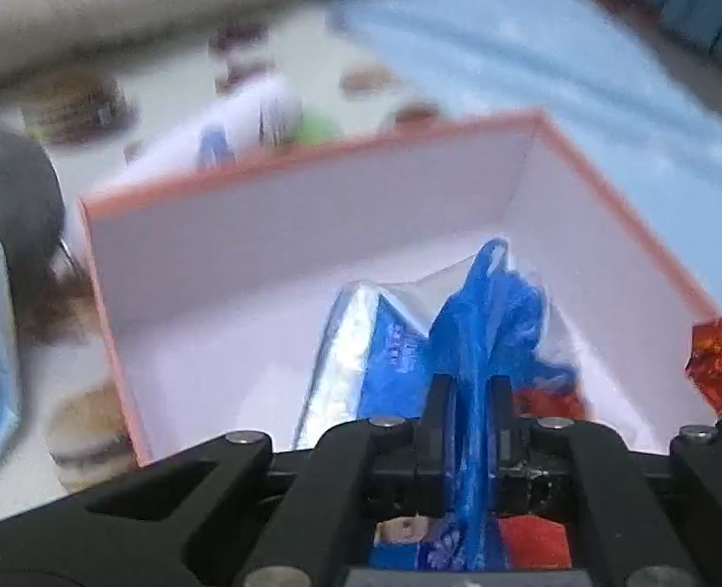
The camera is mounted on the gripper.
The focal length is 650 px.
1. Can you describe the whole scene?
A black gripper reaches over an open box with pale walls and a pinkish-orange rim, pinching a crinkled blue item, with shiny blue, silver and red packaging nearby. The box sits on a pale surface printed with food pictures such as burgers. A light blue cloth or sheet lies beyond it, and the background is blurry.
2. What's the straight distance from the open pink box located at (317, 251) over to pixel (689, 63) in cm?
Just about 198cm.
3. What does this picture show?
A black gripper is holding something blue and shiny over an open box with pale inner walls and a pinkish-orange rim.
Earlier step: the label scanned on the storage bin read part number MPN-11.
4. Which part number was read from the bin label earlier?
MPN-11
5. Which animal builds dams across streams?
The beaver
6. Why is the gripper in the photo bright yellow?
It isn't yellow; the gripper is black.
7. Tell me the distance from the viewpoint to the open pink box located at (317, 251). (in cm)
Close to 43cm.
